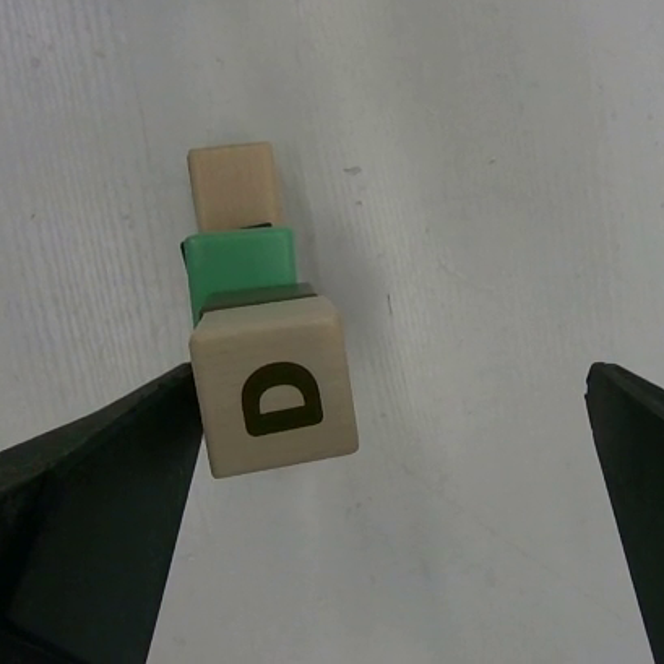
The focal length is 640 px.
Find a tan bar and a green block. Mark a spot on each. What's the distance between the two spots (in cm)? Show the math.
Tan bar: at (236, 184), depth ~ 23.0 cm
Green block: at (242, 270), depth ~ 17.9 cm
Offset in the image plane ~ 3.6 cm
Depth offset = 23.0 - 17.9 = 5.1 cm
Total distance = sqrt(offset in the image plane**2 + depth offset**2) = sqrt(3.6**2 + 5.1**2) = 6.2 cm
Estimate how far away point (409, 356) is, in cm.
29.4
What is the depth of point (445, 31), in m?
0.281
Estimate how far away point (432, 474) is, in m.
0.301
